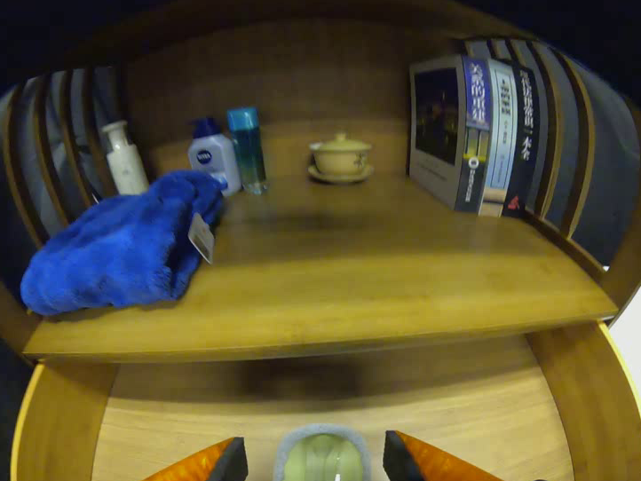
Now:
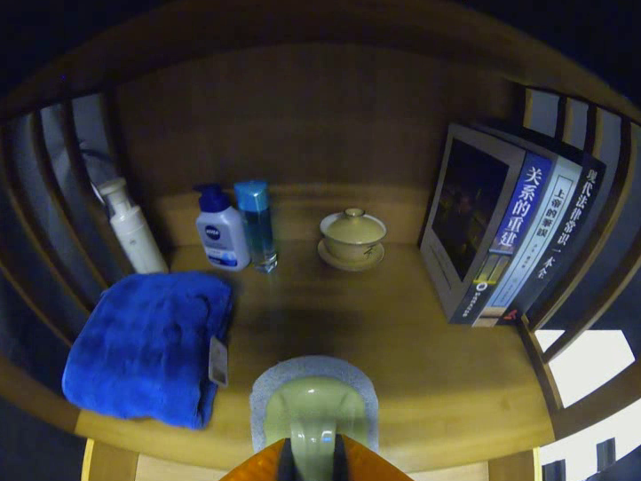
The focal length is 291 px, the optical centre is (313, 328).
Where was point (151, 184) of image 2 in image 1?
[149, 134]
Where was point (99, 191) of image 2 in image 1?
[102, 130]
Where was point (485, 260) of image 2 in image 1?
[466, 136]
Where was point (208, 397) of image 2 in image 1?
[185, 264]
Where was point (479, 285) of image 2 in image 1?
[471, 161]
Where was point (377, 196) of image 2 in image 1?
[360, 128]
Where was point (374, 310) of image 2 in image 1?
[373, 206]
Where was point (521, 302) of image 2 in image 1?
[518, 188]
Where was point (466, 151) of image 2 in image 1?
[424, 76]
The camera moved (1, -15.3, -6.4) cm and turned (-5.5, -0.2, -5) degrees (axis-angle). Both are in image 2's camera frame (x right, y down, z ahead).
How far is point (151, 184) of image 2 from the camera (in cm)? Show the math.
Same point in image 1: (149, 134)
Lens distortion: too large to triangulate
Depth by eye ≈ 32.8 cm
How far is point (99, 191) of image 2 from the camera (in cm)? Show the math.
Same point in image 1: (102, 130)
Lens distortion: too large to triangulate
Depth by eye ≈ 23.8 cm
